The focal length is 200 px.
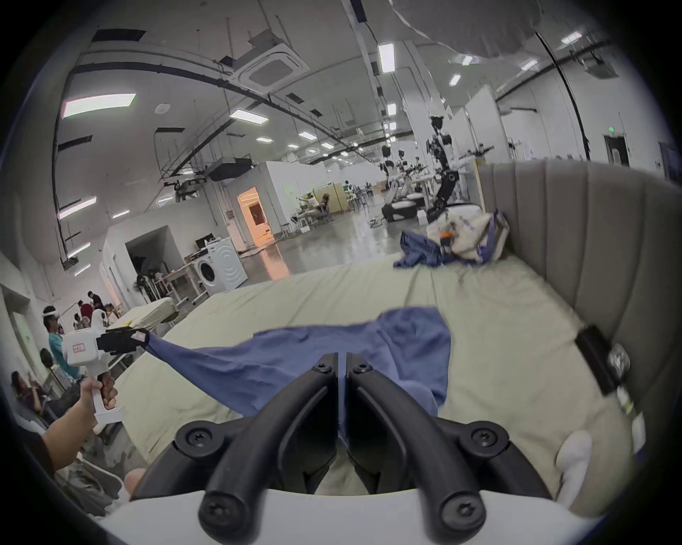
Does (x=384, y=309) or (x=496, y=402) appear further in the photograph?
(x=384, y=309)

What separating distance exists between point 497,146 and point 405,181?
7.157 ft

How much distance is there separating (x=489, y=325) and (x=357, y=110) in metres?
8.46

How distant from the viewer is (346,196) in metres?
6.93

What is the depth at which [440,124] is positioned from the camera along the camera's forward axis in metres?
1.82

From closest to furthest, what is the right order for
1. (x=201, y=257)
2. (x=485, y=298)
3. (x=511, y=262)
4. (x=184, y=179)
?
(x=485, y=298) → (x=511, y=262) → (x=201, y=257) → (x=184, y=179)

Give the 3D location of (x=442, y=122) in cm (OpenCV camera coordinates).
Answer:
(122.8, -182.1, 180.2)

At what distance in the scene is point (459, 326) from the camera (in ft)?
1.38

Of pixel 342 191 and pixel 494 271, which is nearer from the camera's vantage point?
pixel 494 271

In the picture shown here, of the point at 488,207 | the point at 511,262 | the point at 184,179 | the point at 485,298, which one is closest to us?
the point at 485,298

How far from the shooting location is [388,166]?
3518 mm

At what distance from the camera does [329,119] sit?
255.27 inches

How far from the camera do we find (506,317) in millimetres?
369

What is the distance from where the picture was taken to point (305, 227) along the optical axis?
666.2 cm

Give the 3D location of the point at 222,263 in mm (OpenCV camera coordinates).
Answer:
(-1897, -160, 2900)

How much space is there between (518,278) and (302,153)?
27.730 feet

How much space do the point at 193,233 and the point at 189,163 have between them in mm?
2681

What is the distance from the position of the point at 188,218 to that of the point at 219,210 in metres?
1.27

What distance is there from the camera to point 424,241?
836mm

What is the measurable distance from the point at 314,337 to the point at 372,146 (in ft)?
25.73

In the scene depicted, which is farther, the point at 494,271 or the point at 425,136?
the point at 425,136

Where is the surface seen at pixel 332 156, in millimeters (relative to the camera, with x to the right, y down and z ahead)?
(-318, -4386, 6781)

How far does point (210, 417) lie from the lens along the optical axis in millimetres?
357
